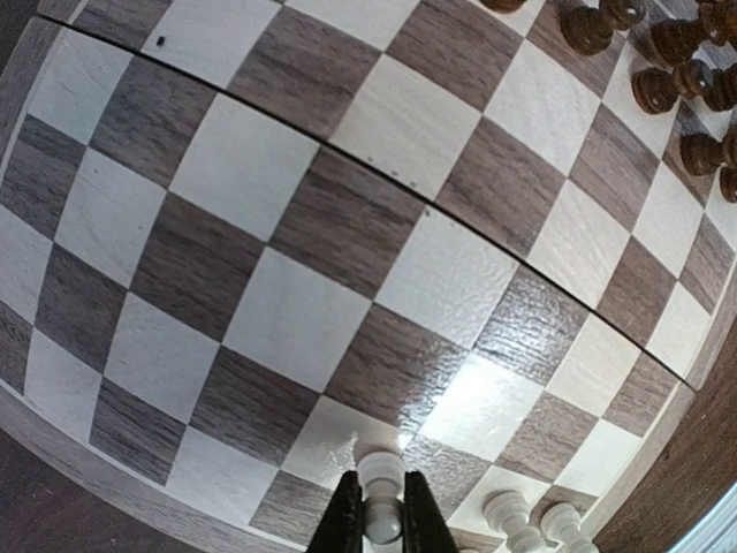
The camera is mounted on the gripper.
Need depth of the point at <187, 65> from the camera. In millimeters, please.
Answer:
82mm.
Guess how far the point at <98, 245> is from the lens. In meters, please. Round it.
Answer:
0.09m.
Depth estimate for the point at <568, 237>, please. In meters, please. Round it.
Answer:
0.10m.
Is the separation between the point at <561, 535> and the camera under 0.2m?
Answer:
Yes.
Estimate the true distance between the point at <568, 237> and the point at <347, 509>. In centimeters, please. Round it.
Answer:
9cm.
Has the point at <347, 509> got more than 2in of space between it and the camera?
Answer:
Yes.
